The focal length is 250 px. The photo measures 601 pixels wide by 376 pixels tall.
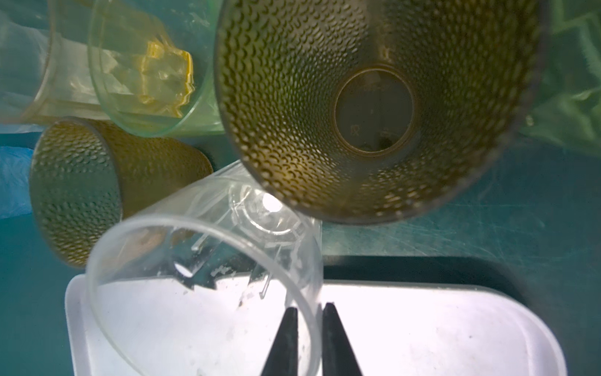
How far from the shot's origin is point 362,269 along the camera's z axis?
0.160m

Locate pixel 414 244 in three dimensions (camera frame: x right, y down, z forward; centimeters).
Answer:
(6.8, 3.1, 14.8)

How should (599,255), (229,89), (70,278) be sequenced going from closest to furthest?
(229,89) → (599,255) → (70,278)

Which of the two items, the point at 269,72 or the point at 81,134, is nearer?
the point at 269,72

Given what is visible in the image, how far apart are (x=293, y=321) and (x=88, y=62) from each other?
0.466 feet

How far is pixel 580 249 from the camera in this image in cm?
12.2

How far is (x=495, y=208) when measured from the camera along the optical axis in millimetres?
133

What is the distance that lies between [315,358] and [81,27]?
0.164m

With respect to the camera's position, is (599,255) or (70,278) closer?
(599,255)

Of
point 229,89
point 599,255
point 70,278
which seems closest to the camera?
point 229,89

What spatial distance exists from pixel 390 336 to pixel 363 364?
0.088ft

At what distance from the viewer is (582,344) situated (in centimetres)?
12.6

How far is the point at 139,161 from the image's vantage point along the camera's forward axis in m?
0.131

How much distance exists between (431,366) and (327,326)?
11.3 cm

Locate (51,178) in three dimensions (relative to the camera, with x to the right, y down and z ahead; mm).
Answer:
(-138, -5, 140)

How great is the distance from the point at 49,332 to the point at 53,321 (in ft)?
0.051

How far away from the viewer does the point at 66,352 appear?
282 mm

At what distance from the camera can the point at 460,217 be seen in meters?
0.139

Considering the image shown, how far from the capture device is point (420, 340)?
5.94 inches

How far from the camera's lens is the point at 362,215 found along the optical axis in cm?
6.2

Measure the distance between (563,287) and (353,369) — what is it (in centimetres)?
13.4

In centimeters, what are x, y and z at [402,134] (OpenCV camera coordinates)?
(5.8, -2.9, 14.0)

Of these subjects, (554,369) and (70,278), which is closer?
(554,369)
